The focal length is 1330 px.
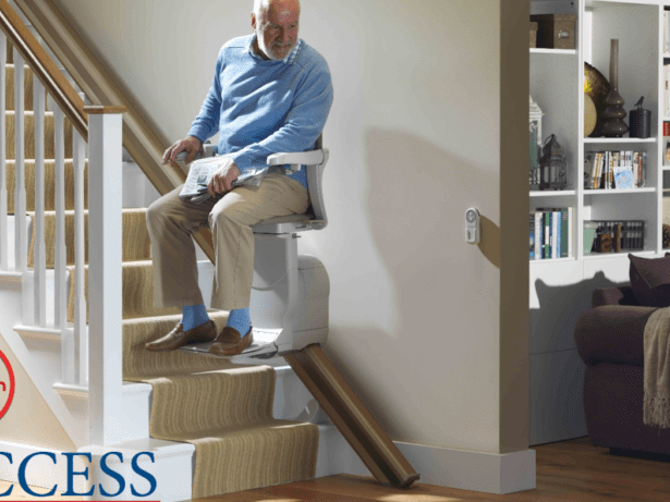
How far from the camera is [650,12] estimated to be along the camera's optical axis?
6596 millimetres

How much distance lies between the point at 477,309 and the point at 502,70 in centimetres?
88

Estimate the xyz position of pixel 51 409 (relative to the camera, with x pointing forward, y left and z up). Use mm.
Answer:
(4976, 1056, -593)

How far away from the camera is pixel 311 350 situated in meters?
5.22

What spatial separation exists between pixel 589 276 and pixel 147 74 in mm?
2242

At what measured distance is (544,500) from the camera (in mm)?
4785

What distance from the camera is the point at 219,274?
4750mm

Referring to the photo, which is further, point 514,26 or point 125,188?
point 125,188

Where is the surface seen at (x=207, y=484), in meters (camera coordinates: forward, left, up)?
(4.81, 0.46, -0.84)

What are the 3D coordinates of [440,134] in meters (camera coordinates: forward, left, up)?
(4.99, -0.40, 0.44)

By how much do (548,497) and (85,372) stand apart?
5.70 feet

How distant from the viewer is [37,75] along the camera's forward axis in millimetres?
4907

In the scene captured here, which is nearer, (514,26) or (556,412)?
(514,26)

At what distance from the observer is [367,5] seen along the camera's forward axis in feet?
16.9

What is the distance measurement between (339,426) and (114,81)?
205cm

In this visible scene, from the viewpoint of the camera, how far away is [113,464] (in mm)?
4603

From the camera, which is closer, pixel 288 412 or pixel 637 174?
pixel 288 412

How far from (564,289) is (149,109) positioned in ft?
6.76

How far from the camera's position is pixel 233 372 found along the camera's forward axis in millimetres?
5158

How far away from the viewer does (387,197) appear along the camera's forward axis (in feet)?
16.9

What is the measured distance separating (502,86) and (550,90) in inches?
55.7
